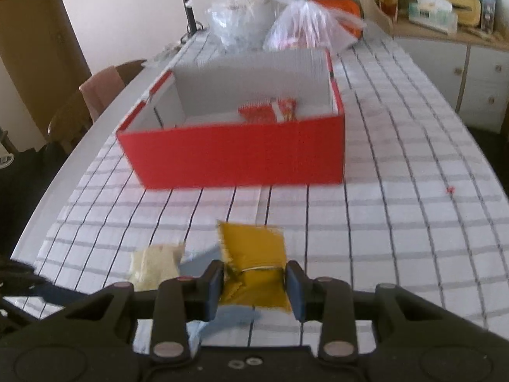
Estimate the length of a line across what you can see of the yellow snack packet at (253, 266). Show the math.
Real span ≈ 4.2 cm
Endpoints: (252, 225), (255, 307)
Apparent span = √((255 − 252)² + (307 − 225)²) = 82 px
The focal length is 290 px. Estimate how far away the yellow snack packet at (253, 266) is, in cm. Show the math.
Distance from the camera = focal length × real span / apparent span = 290 × 4.2 / 82 = 14.9 cm
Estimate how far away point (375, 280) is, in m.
0.258
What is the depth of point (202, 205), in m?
0.367
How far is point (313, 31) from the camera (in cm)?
55.0
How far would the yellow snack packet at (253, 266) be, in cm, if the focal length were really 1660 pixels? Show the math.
Distance from the camera = focal length × real span / apparent span = 1660 × 4.2 / 82 = 85.0 cm
